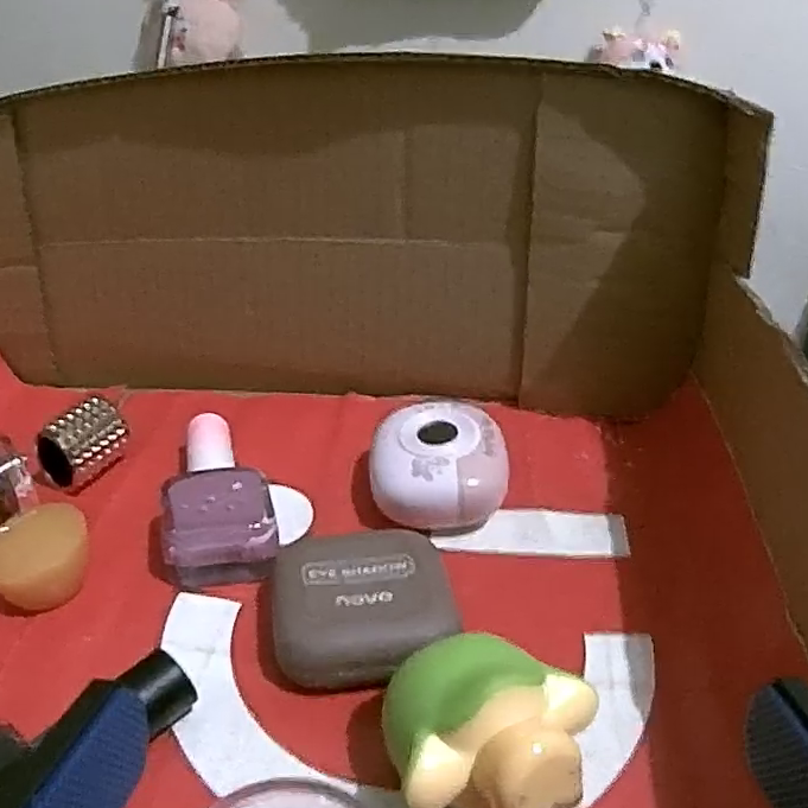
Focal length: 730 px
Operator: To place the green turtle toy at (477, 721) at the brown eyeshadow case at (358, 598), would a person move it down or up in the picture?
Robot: Up.
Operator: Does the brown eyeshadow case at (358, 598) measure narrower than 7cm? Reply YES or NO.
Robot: YES.
